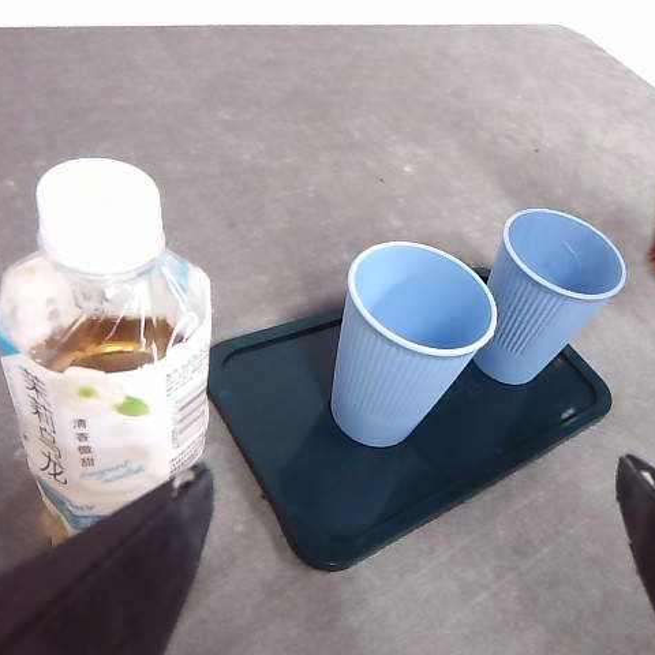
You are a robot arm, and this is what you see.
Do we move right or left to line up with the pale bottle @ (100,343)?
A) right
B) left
B)
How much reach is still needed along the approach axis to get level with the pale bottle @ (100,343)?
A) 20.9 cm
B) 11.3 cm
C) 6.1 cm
C)
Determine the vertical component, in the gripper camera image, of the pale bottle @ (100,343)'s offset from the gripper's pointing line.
0.4 cm up
